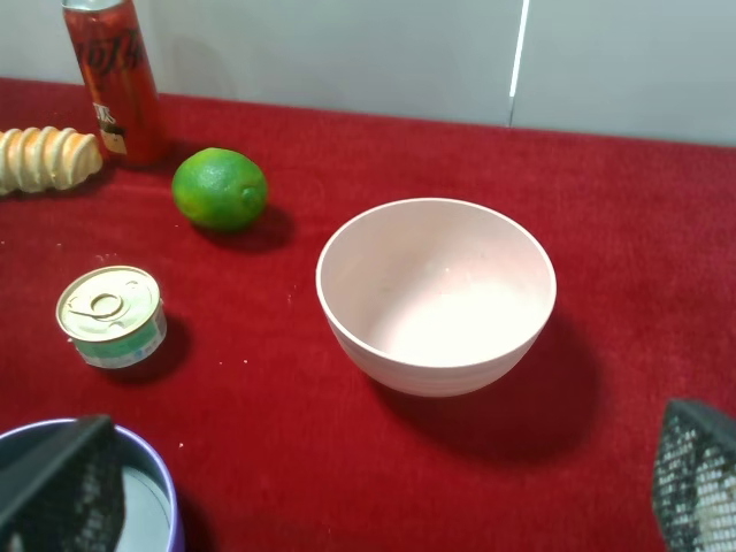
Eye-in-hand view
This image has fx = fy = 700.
Q1. What's the distance to the spot at pixel (545, 329) from the camera position? (in mm) Just the number.
A1. 494

Q2. Looking at this photo, what's the depth of the spot at pixel (560, 378)? (in mm) Just the number.
A2. 464

Q3. Quick one: depth of the spot at pixel (177, 519)? (in mm) Just the number.
A3. 358

Q4. Depth of the spot at pixel (291, 458) from the viewer? (in mm) Just the number.
A4. 424

Q5. The spot at pixel (176, 466) — depth? (in mm) Just the number.
A5. 421

